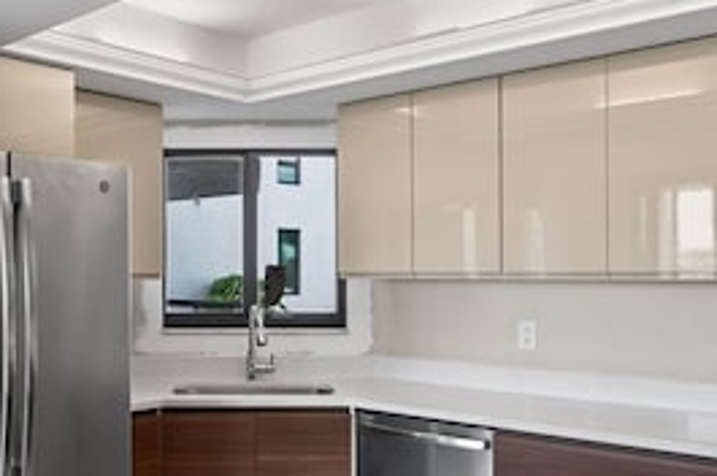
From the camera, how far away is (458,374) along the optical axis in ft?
12.4

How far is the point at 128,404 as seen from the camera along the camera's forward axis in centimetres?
274

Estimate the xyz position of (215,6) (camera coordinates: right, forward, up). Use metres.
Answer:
(-0.55, 3.30, 0.86)

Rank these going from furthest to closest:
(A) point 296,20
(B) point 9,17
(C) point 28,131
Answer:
(A) point 296,20, (C) point 28,131, (B) point 9,17

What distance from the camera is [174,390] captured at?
11.5 feet

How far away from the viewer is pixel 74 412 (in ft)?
8.37

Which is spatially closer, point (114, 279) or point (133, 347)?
point (114, 279)

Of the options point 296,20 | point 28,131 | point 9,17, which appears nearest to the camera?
point 9,17

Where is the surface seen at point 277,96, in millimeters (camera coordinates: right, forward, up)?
(-347, 3650, 581)

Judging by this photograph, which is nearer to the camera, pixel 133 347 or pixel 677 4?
pixel 677 4

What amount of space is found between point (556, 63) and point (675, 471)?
1.43m

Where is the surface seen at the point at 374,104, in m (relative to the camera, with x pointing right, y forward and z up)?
(0.05, 3.75, 0.55)

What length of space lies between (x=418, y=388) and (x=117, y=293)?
145cm

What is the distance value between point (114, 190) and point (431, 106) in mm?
1374

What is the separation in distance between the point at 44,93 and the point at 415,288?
1.84 meters

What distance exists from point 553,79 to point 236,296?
1714 mm

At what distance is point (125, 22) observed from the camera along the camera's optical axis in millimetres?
3236

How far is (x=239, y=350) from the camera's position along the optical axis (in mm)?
3990

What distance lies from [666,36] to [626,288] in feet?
3.16

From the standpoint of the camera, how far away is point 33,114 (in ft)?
9.62

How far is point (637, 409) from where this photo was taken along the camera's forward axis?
3.22 meters

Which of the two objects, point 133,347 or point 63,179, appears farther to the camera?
point 133,347

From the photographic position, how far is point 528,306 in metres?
3.67
